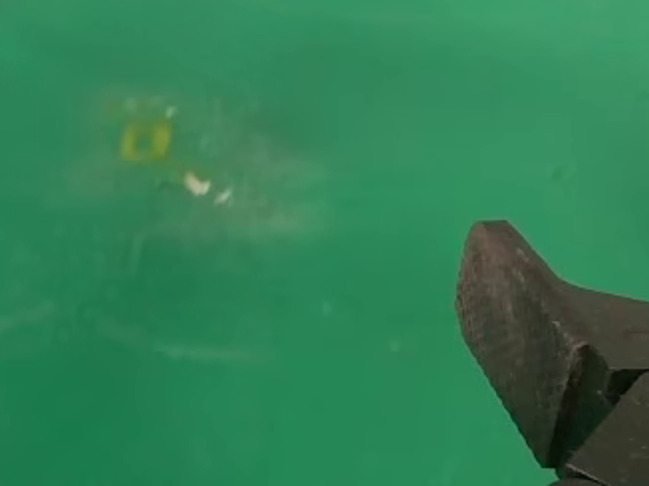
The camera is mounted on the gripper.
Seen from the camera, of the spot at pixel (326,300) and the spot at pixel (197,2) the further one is the spot at pixel (197,2).
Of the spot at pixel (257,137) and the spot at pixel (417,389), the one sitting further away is the spot at pixel (257,137).
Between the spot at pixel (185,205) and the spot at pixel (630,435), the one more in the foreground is the spot at pixel (630,435).
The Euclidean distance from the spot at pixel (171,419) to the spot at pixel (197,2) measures 373 mm.
